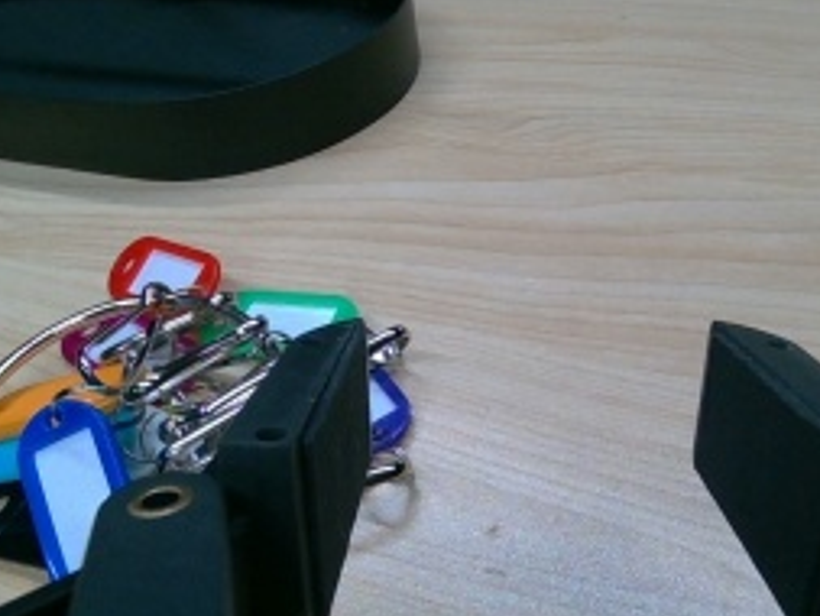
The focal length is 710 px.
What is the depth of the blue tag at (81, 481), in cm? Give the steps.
Actual size ≈ 2.1 cm
Endpoints: (27, 498), (123, 470)
Size in the image = √((123 − 27)² + (498 − 470)²) = 100 px
Distance = focal length × actual size / size in the image = 710 × 2.1 / 100 = 14.9 cm
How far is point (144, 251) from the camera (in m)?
0.205
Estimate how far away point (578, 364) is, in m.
0.177
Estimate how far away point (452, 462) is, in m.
0.160
